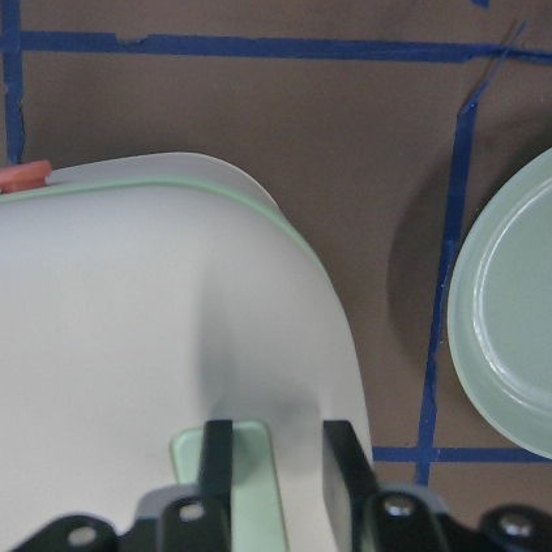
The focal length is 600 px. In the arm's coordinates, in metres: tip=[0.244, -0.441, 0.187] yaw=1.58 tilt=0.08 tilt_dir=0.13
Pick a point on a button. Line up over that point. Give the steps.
Button: at (256, 484)
Spot straight below the gripper: (275, 444)
Error right in the picture: about -0.005 m
Error up in the picture: about -0.011 m
Picture right, in the arm's axes = (cos(yaw), sin(yaw)) = (cos(1.58), sin(1.58)) = (-0.009, 1.000)
Picture up, in the arm's axes = (-sin(yaw), cos(yaw)) = (-1.000, -0.009)
Move = error right * picture right + error up * picture up = -0.005 * (-0.009, 1.000) + (-0.011) * (-1.000, -0.009) = (0.011, -0.005) m
Target = tip + move = (0.244, -0.441) + (0.011, -0.005) = (0.255, -0.446) m
Distance to move = sqrt(0.011^2 + (-0.005)^2) = 0.012 m
Lined up before the move (within 0.02 m)? 0.012 < 0.02, so yes
